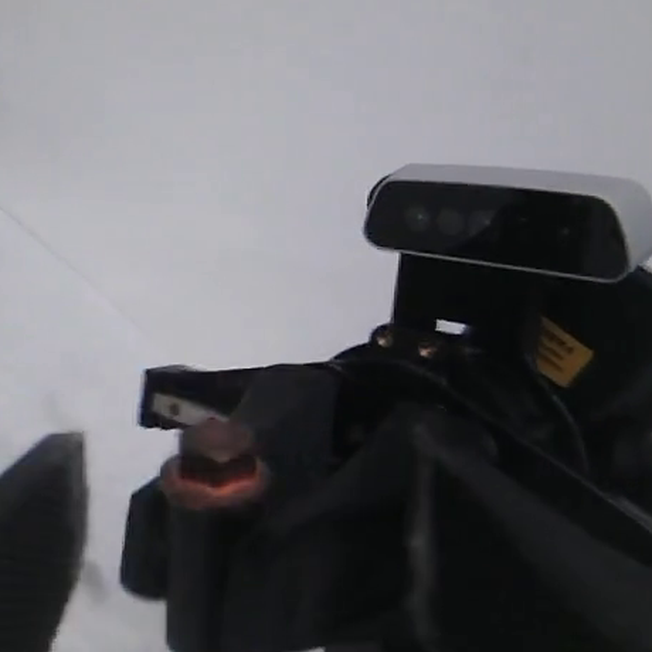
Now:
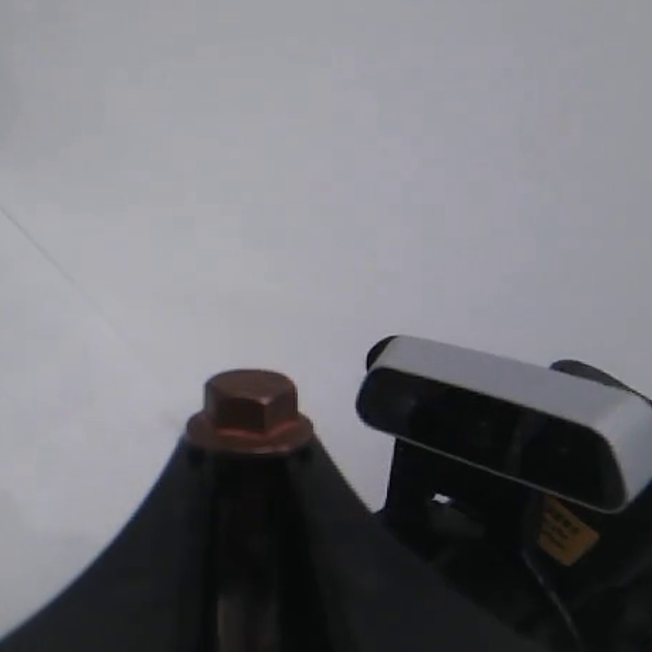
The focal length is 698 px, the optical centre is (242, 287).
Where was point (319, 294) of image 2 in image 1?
[308, 246]
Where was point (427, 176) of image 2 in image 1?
[399, 118]
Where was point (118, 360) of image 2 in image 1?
[123, 334]
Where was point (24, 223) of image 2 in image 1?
[18, 212]
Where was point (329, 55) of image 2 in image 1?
[292, 12]
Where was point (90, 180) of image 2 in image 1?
[75, 163]
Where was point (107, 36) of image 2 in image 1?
[75, 19]
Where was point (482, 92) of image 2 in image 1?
[443, 30]
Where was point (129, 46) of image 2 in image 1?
[98, 26]
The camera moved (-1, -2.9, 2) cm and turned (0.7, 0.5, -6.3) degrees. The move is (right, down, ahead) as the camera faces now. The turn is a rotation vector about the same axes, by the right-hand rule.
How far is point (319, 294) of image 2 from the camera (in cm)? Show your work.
Same point in image 1: (308, 246)
Lens distortion: small
Without the rotation = (308, 246) rotated by (-0.7, -0.5, 6.3) degrees = (305, 262)
Disparity in y = 262 - 294 = -32 px
Pixels from centre = 262 - 287 = -25 px
Depth = (focal length · move down - pixels from centre · move ahead) / disparity = (698 · (-2.9) - (-25) · 2) / (-32) = (-2024.2 - (-50)) / (-32) = -1974.2 / (-32) = 61.7 cm
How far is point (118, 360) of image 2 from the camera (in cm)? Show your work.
Same point in image 1: (123, 334)
Lens distortion: small
Without the rotation = (123, 334) rotated by (-0.7, -0.5, 6.3) degrees = (112, 329)
Disparity in y = 329 - 360 = -31 px
Pixels from centre = 329 - 287 = 42 px
Depth = (focal length · move down - pixels from centre · move ahead) / disparity = (698 · (-2.9) - 42 · 2) / (-31) = (-2024.2 - 84) / (-31) = -2108.2 / (-31) = 68.0 cm
